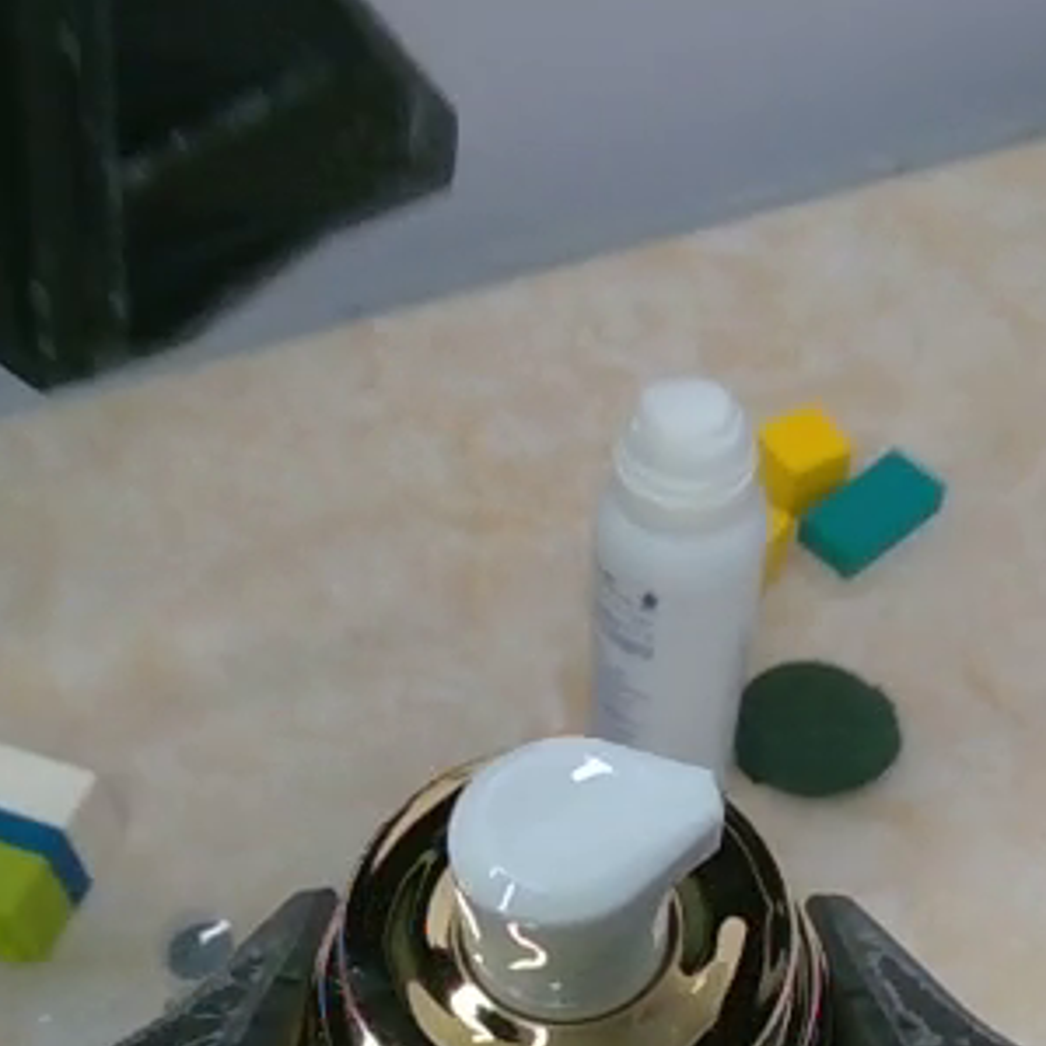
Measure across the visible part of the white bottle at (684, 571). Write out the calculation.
Physical span ≈ 4.1 cm
Edges: (595, 561), (761, 581)
Span in pixels = √((761 - 595)² + (581 - 561)²) = 167 px
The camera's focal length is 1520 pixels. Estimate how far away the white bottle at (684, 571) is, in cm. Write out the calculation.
Depth = focal length · physical span / span in pixels = 1520 · 4.1 / 167 = 37.3 cm
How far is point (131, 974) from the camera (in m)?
0.43
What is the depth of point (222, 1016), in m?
0.11
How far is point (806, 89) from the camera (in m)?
0.67
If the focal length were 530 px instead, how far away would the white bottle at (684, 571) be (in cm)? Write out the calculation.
Depth = focal length · physical span / span in pixels = 530 · 4.1 / 167 = 13.0 cm
